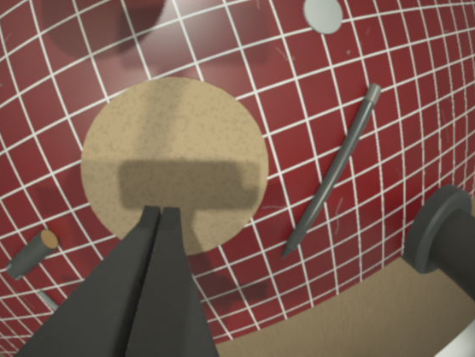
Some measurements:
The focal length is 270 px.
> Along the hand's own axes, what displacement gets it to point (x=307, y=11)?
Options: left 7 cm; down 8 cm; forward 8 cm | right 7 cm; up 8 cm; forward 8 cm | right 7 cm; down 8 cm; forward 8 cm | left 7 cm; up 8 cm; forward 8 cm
right 7 cm; up 8 cm; forward 8 cm
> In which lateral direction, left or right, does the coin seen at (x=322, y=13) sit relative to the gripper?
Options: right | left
right
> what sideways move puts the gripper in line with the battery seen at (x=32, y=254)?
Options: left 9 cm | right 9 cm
left 9 cm
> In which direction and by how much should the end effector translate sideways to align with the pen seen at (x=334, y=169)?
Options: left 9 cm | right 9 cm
right 9 cm
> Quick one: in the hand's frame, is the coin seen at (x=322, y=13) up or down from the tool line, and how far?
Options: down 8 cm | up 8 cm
up 8 cm
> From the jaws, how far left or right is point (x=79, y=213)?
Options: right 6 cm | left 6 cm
left 6 cm
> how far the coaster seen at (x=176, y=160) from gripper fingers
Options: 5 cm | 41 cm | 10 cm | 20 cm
5 cm
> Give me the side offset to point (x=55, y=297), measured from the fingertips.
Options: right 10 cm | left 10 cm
left 10 cm
